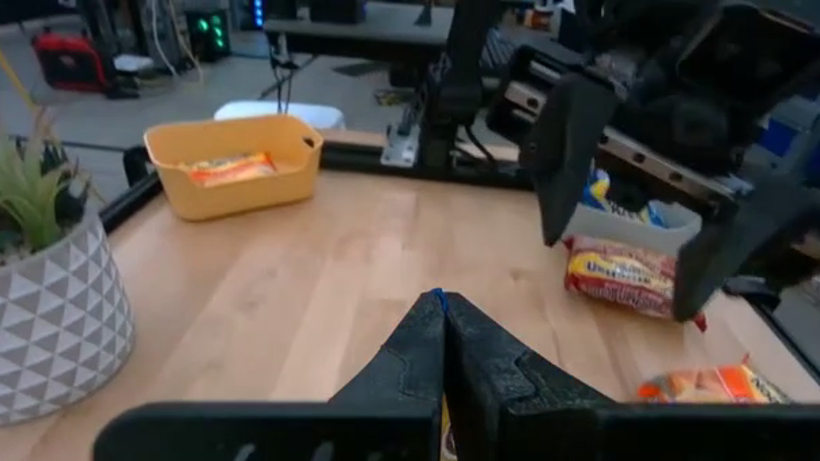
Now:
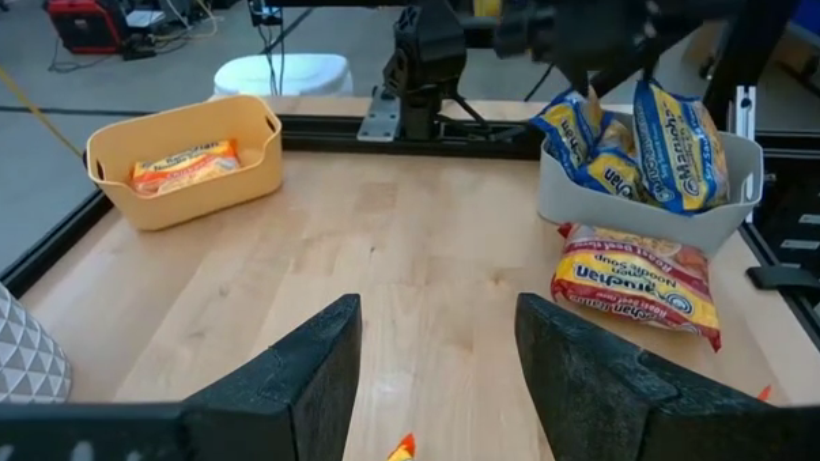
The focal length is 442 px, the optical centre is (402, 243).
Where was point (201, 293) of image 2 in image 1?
[250, 272]
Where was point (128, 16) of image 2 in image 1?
[116, 60]
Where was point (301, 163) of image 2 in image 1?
[327, 179]
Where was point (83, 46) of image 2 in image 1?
[67, 83]
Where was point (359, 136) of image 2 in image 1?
[382, 160]
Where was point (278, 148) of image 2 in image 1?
[316, 160]
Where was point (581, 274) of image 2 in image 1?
[591, 268]
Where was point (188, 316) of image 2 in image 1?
[239, 289]
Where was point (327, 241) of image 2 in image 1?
[361, 239]
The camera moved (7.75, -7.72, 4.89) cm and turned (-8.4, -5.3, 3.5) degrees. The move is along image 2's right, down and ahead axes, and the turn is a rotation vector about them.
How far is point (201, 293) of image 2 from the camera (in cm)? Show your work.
Same point in image 1: (250, 272)
Lens distortion: small
Without the rotation = (250, 272) rotated by (8.4, 5.3, -3.5) degrees = (295, 215)
Shift in x = 295 - 201 = 94 px
Pixels from centre = 295 - 402 = -107 px
Depth = (focal length * move right - pixels from centre * move ahead) / shift = (442 * 7.75 - (-107) * 4.89) / 94 = (3425.5 - (-523.23)) / 94 = 3948.73 / 94 = 42.0 cm
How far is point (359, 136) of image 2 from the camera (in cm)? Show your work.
Same point in image 1: (382, 160)
Lens distortion: small
Without the rotation = (382, 160) rotated by (8.4, 5.3, -3.5) degrees = (416, 91)
Shift in x = 416 - 359 = 57 px
Pixels from centre = 416 - 402 = 14 px
Depth = (focal length * move right - pixels from centre * move ahead) / shift = (442 * 7.75 - 14 * 4.89) / 57 = (3425.5 - 68.46) / 57 = 3357.04 / 57 = 58.9 cm
